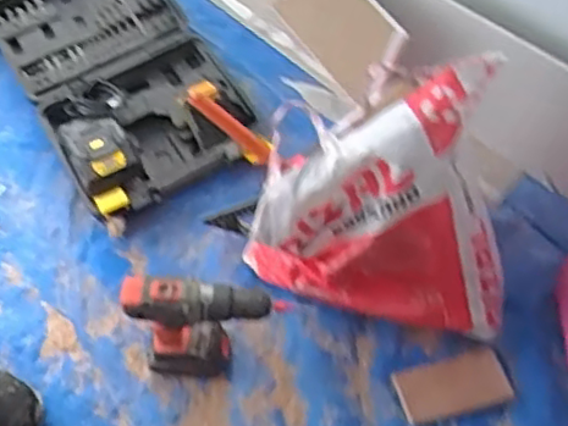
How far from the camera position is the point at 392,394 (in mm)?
1124

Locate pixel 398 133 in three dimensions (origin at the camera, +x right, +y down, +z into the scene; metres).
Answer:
(0.138, -0.100, 0.923)

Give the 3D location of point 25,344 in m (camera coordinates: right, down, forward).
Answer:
(-0.402, 0.205, 1.106)

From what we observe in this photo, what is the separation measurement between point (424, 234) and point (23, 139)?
721 millimetres

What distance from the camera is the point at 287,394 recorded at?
43.73 inches

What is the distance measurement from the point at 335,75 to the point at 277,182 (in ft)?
1.461

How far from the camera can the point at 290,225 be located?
1031 mm

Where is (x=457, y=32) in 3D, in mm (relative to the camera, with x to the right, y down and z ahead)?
(278, -297, 1214)

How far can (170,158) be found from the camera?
1.257 metres

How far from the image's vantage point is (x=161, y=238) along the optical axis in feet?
3.947

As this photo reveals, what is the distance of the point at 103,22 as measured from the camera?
1.369 metres

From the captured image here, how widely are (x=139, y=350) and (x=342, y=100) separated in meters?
0.571

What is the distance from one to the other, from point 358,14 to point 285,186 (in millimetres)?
402

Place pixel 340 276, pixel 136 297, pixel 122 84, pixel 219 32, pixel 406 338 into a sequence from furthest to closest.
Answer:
1. pixel 219 32
2. pixel 122 84
3. pixel 406 338
4. pixel 340 276
5. pixel 136 297

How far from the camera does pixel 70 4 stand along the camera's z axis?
1.364m

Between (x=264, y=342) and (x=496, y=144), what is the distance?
21.02 inches

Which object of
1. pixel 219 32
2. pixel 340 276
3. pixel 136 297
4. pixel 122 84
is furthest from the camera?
pixel 219 32

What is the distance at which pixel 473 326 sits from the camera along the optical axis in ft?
3.635

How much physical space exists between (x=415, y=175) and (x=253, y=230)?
254 mm

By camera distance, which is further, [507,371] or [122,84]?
[122,84]

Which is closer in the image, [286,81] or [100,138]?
[100,138]

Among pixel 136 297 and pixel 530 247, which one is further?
pixel 530 247

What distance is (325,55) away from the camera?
133.8cm
